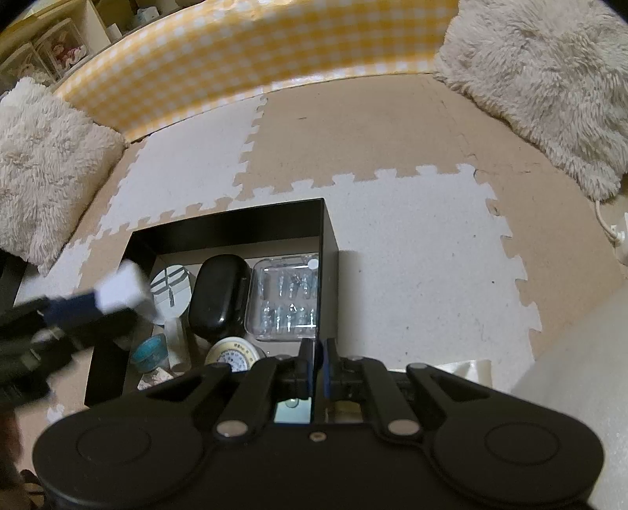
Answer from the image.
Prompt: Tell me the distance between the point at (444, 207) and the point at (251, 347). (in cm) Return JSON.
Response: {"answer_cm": 22.1}

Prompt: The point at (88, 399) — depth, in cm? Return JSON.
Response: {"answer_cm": 16.7}

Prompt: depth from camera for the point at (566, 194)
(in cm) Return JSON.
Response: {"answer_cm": 24.4}

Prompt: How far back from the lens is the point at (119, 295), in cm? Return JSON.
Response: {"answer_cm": 14.9}

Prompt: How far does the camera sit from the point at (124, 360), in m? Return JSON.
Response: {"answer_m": 0.220}

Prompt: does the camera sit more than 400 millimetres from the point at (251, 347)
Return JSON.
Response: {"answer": false}

